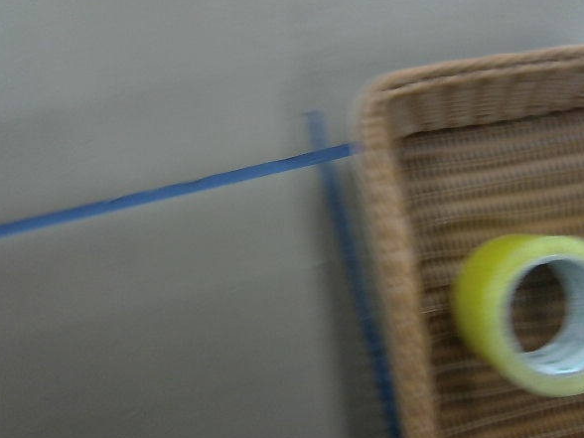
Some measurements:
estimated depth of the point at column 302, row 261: 347 millimeters
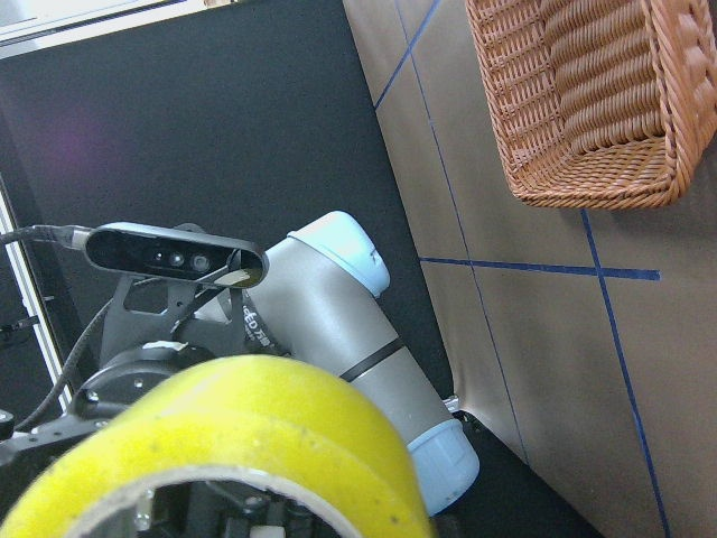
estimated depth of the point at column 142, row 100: 1251 millimeters
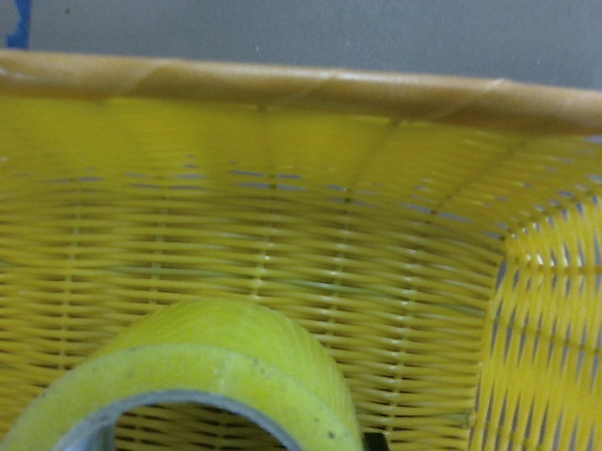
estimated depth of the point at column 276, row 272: 176 millimeters
